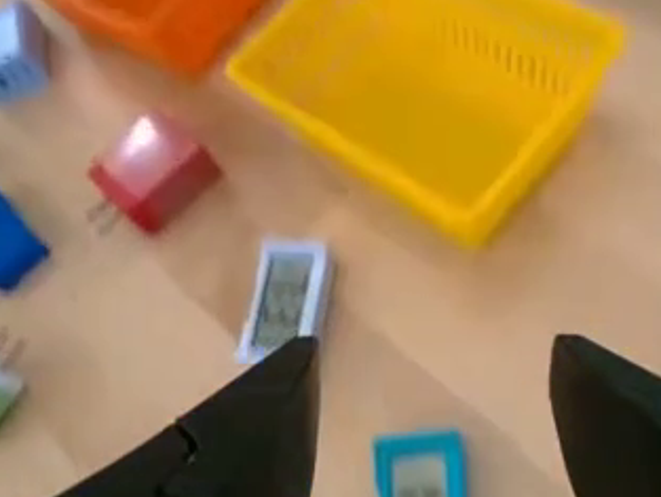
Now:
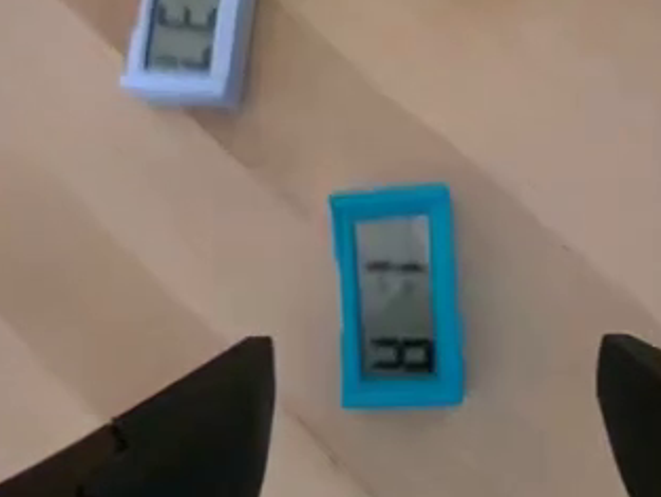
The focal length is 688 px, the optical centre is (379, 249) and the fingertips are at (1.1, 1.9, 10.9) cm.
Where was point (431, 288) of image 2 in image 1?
out of view
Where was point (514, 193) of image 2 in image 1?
[511, 439]
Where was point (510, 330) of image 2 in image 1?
out of view
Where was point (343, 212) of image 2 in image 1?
[382, 449]
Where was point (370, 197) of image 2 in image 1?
[403, 438]
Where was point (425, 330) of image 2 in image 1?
out of view
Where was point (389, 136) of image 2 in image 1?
[418, 394]
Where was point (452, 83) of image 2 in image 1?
[465, 358]
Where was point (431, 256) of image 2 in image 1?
[447, 485]
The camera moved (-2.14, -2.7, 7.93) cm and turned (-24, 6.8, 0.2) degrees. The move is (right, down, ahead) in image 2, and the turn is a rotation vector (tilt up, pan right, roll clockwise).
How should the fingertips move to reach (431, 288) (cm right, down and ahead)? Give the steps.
Same point in image 1: out of view, so can't triangulate
Depth ≈ 19.5 cm
Right of the camera = (x - centre x) · depth / focal length = (431 - 379) · 19.5 / 688 = 1.5 cm
Down from the camera = (y - centre y) · depth / focal length = (288 - 249) · 19.5 / 688 = 1.1 cm
From the fingertips = (right, down, depth) - fingertips = (1.5, 1.1, 19.5) - (1.1, 1.9, 10.9) = (0.4, -0.8, 8.6) cm
Between the fingers? no
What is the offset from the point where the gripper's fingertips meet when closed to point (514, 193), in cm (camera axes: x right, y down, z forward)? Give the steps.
Same point in image 1: (511, 439)
Lens distortion: small
With the camera's turn undone = (511, 439) rotated by (24, -6.8, -0.2) degrees = (425, 144)
Disparity in x = 425 - 514 = -89 px
Pixels from centre = 425 - 379 = 46 px
Depth = (focal length · move right - pixels from centre · move ahead) / disparity = (688 · (-2.14) - 46 · 7.93) / (-89) = (-1472.32 - 364.78) / (-89) = -1837.1 / (-89) = 20.6 cm
Right of the camera = (x - centre x) · depth / focal length = (514 - 379) · 20.6 / 688 = 4.0 cm
Down from the camera = (y - centre y) · depth / focal length = (193 - 249) · 20.6 / 688 = -1.7 cm
From the fingertips = (right, down, depth) - fingertips = (4.0, -1.7, 20.6) - (1.1, 1.9, 10.9) = (2.9, -3.6, 9.7) cm
Between the fingers? no
